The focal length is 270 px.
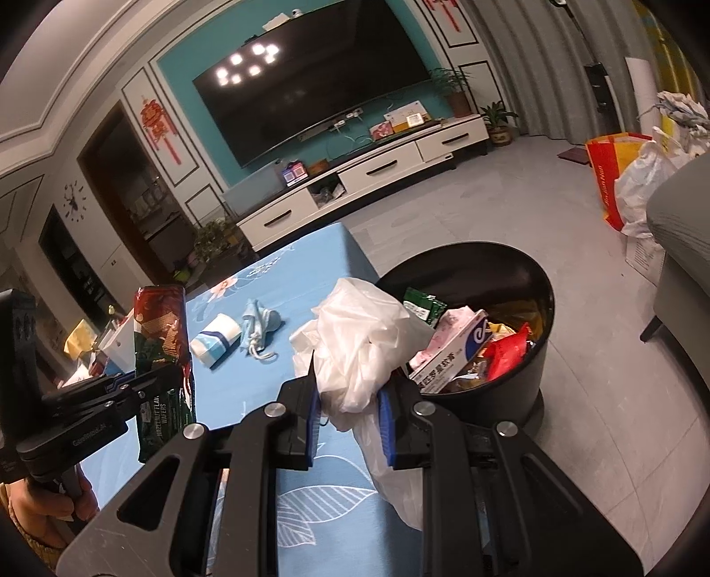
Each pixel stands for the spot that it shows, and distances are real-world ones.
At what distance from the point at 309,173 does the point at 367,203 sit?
1.571 feet

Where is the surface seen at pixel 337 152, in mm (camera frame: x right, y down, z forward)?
(-111, -1074, 1966)

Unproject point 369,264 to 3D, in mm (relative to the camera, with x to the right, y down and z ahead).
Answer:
(42, -57, 643)

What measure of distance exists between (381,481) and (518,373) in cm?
14.0

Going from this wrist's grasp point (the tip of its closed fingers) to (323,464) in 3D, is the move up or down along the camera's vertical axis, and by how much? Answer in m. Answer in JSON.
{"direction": "down", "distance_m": 0.111}

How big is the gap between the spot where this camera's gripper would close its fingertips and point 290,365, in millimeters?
209

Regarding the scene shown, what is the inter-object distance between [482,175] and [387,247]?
87.7 cm

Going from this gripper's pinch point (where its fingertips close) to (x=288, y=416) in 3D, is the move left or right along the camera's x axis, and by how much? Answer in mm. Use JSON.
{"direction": "left", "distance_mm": 20}

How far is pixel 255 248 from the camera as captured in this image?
79.54 inches

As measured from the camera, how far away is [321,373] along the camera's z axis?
99 mm

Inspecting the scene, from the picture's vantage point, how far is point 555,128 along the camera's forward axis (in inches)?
57.44

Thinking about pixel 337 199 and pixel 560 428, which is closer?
pixel 560 428

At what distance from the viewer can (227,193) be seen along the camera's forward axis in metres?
1.84

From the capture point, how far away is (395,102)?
1.77 meters

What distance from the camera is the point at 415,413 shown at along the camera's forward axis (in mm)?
77

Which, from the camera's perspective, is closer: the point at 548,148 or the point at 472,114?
the point at 548,148

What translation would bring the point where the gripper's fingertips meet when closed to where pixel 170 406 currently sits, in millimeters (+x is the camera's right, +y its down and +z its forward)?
(-145, 57, 39)

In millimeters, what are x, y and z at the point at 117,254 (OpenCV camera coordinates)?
(-2607, -384, 2202)

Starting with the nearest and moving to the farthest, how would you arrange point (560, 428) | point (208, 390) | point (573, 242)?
1. point (208, 390)
2. point (560, 428)
3. point (573, 242)

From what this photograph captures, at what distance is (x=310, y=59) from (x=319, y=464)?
2.29 metres

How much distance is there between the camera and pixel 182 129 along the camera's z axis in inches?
66.06

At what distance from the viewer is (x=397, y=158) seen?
1757mm

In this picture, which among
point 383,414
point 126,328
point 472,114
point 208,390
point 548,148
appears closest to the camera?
point 383,414

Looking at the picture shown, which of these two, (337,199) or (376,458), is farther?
(337,199)

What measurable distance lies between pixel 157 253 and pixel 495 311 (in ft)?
11.94

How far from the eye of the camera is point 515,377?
0.568 feet

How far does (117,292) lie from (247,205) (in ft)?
7.29
